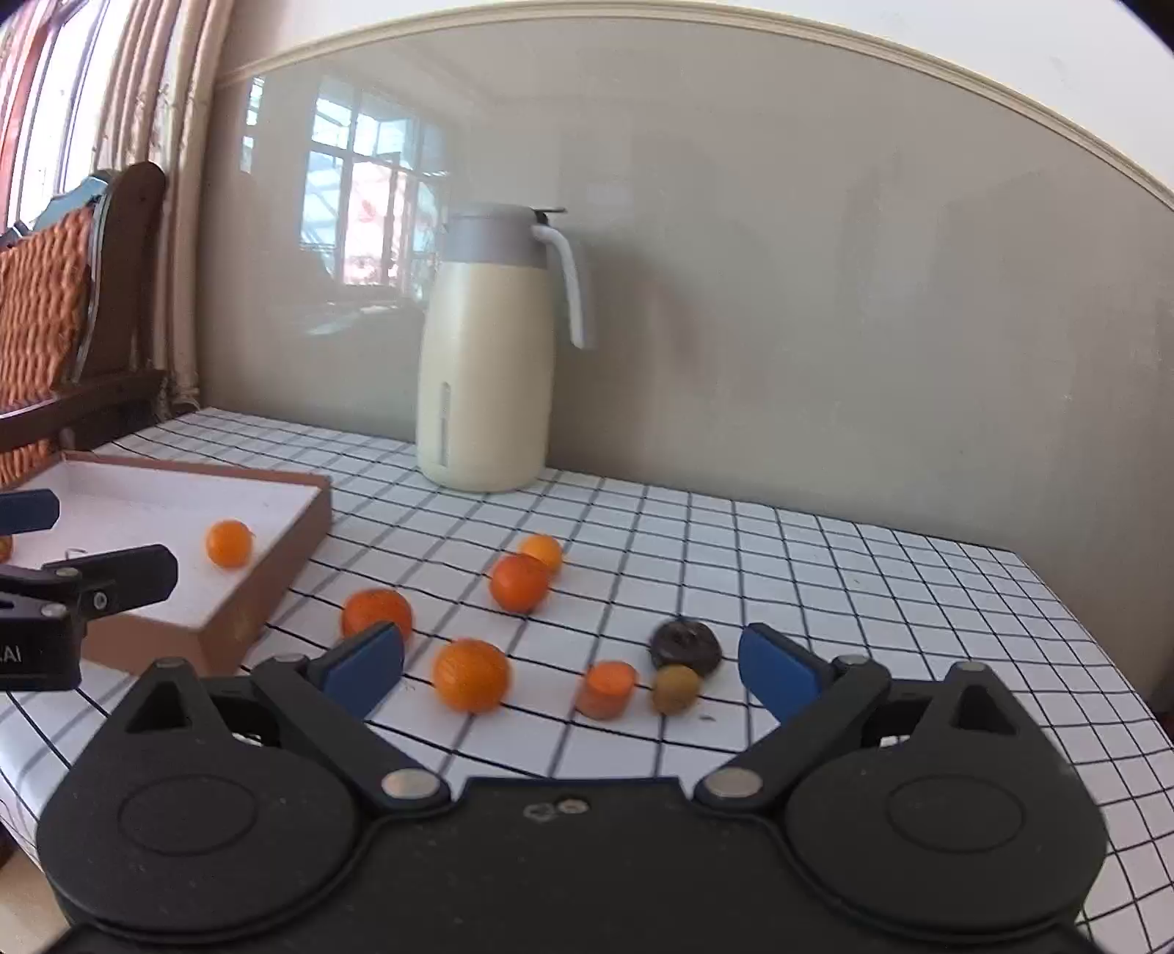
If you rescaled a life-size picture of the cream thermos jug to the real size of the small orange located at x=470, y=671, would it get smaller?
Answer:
Yes.
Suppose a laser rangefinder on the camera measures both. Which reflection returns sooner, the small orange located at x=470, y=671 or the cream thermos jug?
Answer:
The small orange.
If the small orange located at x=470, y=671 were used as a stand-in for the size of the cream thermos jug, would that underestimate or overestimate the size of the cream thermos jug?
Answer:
Underestimate.
